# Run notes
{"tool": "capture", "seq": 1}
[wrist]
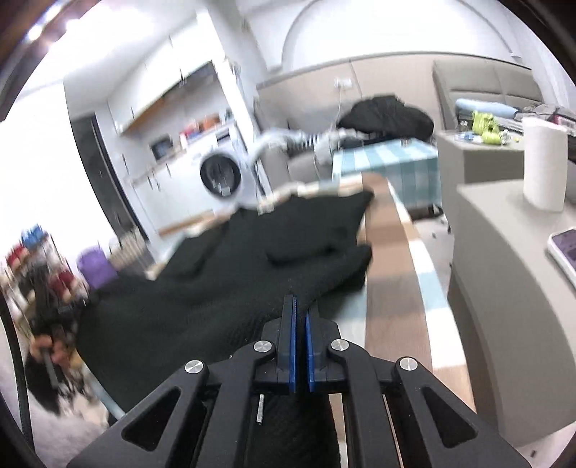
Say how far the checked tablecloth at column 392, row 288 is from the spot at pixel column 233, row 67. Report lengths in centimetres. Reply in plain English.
A straight line from the checked tablecloth at column 392, row 288 to the spot at pixel column 233, row 67 would be 239.8 cm long.
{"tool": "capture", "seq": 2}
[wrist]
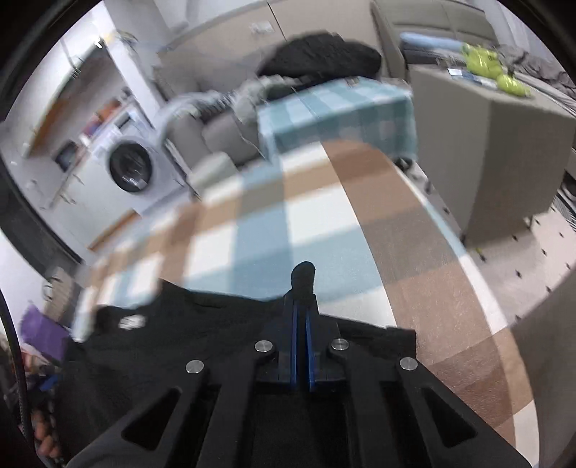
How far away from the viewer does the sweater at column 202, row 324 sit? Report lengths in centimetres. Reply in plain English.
The z-distance from the camera to the sweater at column 202, row 324 is 18.9 cm.
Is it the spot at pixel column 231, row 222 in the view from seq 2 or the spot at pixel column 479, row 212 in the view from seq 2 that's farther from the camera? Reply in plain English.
Of the spot at pixel column 231, row 222 in the view from seq 2 and the spot at pixel column 479, row 212 in the view from seq 2, the one with the larger depth is the spot at pixel column 479, row 212 in the view from seq 2.
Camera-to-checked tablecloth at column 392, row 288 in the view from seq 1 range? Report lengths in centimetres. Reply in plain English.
The picture puts the checked tablecloth at column 392, row 288 in the view from seq 1 at a depth of 25.3 cm.
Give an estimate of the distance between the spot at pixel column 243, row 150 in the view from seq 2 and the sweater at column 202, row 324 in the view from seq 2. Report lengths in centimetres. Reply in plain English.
The spot at pixel column 243, row 150 in the view from seq 2 and the sweater at column 202, row 324 in the view from seq 2 are 137.0 cm apart.
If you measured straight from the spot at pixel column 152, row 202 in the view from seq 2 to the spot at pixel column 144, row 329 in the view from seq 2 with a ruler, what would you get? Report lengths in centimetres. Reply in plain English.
The actual distance between the spot at pixel column 152, row 202 in the view from seq 2 and the spot at pixel column 144, row 329 in the view from seq 2 is close to 192.1 cm.
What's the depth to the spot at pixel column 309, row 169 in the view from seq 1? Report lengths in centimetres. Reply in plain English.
The camera sees the spot at pixel column 309, row 169 in the view from seq 1 at a depth of 175.5 cm.
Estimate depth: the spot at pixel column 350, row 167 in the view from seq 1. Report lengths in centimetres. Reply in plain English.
The camera depth at the spot at pixel column 350, row 167 in the view from seq 1 is 112.8 cm.
